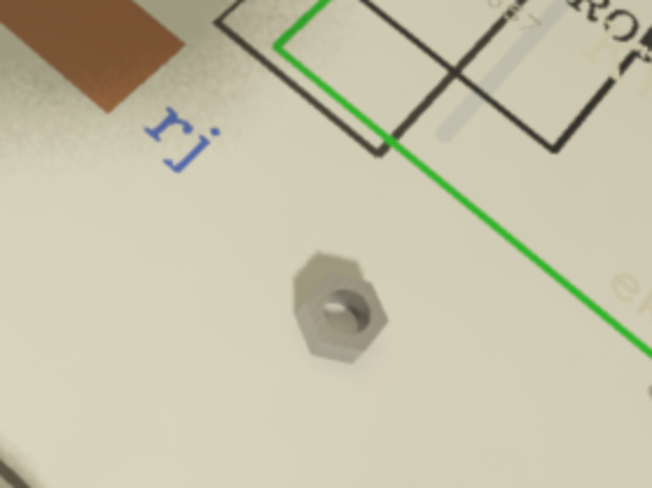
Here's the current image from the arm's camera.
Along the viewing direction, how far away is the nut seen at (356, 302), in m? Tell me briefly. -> The z-distance from the camera to the nut seen at (356, 302) is 0.303 metres.
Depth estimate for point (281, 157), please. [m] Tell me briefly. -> The estimated depth of point (281, 157) from the camera is 0.321 metres.
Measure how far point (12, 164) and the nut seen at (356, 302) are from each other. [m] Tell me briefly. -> Taking depth into account, point (12, 164) and the nut seen at (356, 302) are 0.096 metres apart.
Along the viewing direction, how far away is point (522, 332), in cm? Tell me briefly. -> Point (522, 332) appears at a camera distance of 32.1 centimetres.
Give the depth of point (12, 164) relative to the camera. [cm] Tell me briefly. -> Point (12, 164) is at a depth of 29.7 centimetres.
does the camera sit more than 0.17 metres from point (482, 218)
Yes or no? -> yes
